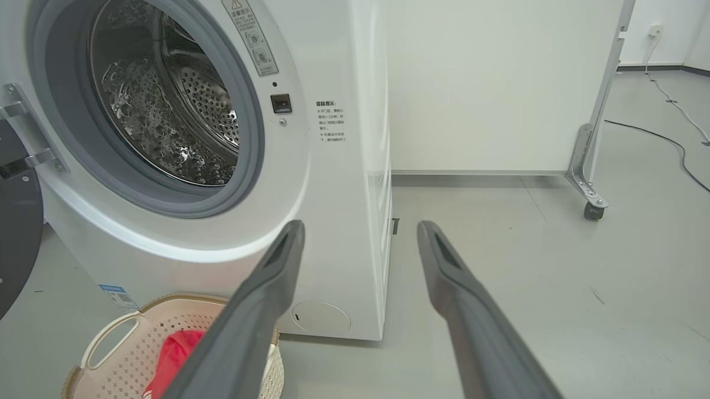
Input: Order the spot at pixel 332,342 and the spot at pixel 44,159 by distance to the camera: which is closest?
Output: The spot at pixel 44,159
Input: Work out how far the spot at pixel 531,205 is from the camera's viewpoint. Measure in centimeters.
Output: 90.0 cm
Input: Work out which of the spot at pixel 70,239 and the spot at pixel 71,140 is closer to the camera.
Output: The spot at pixel 71,140
